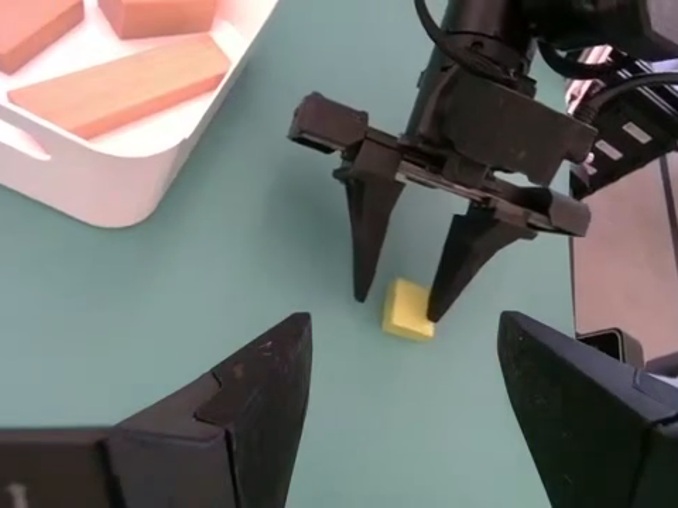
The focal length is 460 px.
Between the surface at (521, 439) and the surface at (6, 189), the object deeper in the scene is the surface at (521, 439).
Looking at the surface at (7, 405) and the surface at (667, 479), the one further back is the surface at (7, 405).
The surface at (317, 433) has a depth from the camera of 25 cm.
For the surface at (658, 254) versus the surface at (575, 41), the deeper object is the surface at (658, 254).
From the surface at (658, 254) to the surface at (317, 433) it is 242 cm.
